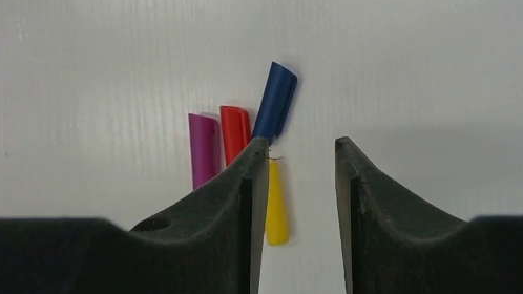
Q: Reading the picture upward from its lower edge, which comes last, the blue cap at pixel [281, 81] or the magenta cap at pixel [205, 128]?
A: The blue cap.
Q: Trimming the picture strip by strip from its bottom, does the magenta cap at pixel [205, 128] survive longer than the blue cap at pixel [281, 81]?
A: No.
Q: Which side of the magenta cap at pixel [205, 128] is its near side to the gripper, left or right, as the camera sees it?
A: Right.
